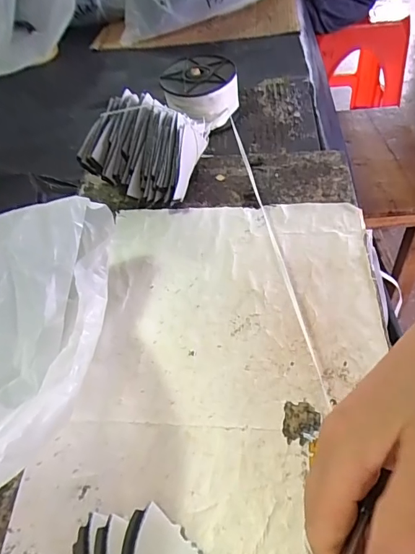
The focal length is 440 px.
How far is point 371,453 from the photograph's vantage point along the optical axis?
0.19 m

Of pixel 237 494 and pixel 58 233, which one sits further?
pixel 58 233

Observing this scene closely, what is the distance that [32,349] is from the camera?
0.880 feet

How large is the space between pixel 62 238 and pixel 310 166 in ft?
0.95

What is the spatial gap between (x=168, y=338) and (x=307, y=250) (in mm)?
150

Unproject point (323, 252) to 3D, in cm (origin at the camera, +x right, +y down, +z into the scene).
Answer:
(10.4, -2.2, 39.3)

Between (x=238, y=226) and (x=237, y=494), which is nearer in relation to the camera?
(x=237, y=494)

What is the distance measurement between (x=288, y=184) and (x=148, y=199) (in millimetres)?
146

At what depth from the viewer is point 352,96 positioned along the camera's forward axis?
6.465 feet

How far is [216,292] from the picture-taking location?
376mm

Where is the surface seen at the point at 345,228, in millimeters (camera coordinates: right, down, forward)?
(130, -46, 411)

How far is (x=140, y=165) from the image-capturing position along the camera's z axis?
42.5 centimetres

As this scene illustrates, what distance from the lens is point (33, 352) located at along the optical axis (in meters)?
0.27

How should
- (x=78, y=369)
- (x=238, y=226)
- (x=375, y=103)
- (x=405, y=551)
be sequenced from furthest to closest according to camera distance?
1. (x=375, y=103)
2. (x=238, y=226)
3. (x=78, y=369)
4. (x=405, y=551)

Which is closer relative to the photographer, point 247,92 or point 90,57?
point 247,92

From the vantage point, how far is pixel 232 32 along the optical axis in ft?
2.53

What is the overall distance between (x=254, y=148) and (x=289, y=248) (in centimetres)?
17.1

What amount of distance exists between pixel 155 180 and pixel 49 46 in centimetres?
54.2

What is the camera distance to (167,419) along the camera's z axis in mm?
306

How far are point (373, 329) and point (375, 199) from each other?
1.645ft

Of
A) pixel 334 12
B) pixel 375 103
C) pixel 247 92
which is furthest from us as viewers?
pixel 375 103

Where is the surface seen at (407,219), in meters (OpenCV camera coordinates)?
(0.359, -0.104, 0.786)

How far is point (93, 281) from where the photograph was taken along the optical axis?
0.34 m
